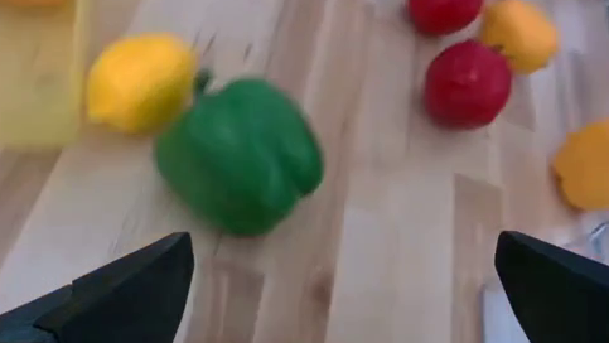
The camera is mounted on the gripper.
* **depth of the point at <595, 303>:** 0.073 metres
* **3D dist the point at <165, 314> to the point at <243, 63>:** 0.238 metres
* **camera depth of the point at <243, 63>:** 0.301 metres
